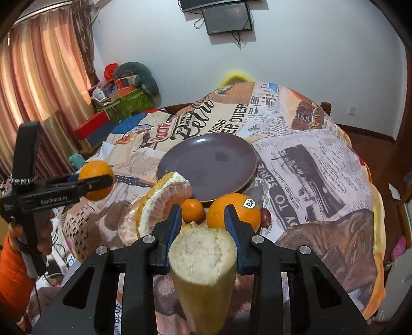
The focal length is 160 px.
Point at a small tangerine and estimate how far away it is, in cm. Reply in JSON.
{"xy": [192, 210], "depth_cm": 21.2}
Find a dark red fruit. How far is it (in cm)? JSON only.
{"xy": [266, 216], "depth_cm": 18.9}
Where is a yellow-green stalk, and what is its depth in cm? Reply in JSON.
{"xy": [203, 257], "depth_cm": 6.5}
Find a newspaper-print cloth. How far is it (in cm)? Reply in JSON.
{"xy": [309, 168], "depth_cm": 25.7}
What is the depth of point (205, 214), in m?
0.227
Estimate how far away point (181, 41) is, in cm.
116.0
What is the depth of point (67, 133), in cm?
131.2
